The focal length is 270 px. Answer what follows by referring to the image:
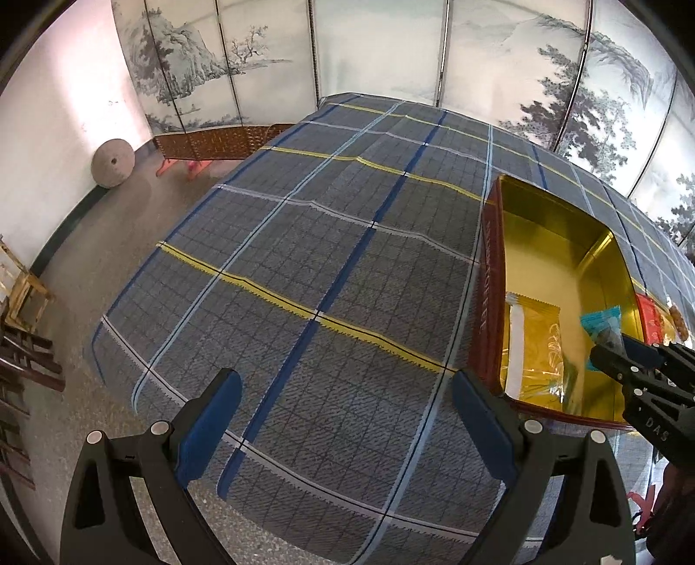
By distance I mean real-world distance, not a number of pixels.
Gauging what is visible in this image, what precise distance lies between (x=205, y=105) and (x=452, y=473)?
175.5cm

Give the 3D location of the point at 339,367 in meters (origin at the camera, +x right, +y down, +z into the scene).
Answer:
(-0.005, 0.050, 0.180)

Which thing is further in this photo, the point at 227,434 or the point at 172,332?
the point at 172,332

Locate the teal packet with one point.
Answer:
[604,326]

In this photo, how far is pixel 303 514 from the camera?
0.12 metres

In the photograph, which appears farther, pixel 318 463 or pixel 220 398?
pixel 318 463

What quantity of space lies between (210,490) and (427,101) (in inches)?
47.21

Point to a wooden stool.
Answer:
[26,296]

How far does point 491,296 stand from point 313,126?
402mm

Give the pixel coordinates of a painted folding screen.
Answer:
(391, 52)

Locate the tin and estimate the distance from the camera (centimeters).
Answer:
[491, 270], 18.6 centimeters

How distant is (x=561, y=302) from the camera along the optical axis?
0.20m

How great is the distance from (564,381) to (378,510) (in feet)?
0.59

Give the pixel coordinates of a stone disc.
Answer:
[113,163]

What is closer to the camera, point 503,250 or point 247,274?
point 503,250

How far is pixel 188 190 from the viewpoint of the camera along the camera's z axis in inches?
55.93

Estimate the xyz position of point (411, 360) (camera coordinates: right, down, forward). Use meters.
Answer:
(0.046, 0.046, 0.182)

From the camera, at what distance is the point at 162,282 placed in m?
0.22

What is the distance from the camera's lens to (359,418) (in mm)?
161

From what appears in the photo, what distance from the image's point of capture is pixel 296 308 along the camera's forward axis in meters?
0.21

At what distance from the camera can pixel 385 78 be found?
0.78 m

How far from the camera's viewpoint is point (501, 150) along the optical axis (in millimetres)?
369
